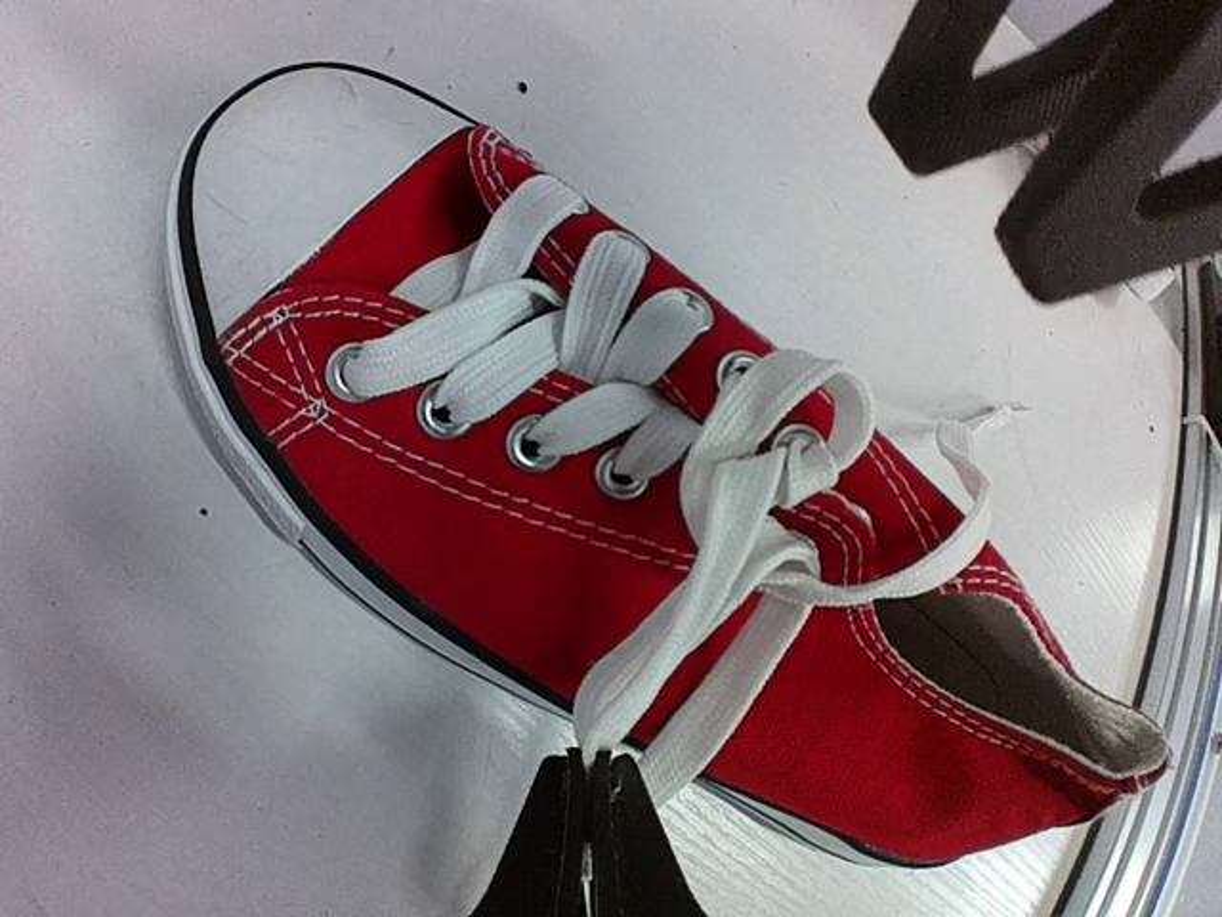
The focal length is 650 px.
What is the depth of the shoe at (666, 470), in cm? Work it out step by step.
True size ≈ 7.5 cm
Edge pixels: (524, 696), (754, 333)
Size in pixels = √((754 - 524)² + (696 - 333)²) = 430 px
Depth = focal length × true size / size in pixels = 650 × 7.5 / 430 = 11.3 cm
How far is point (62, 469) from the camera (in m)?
0.11
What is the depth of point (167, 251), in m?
0.10
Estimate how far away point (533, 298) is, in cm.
10.7
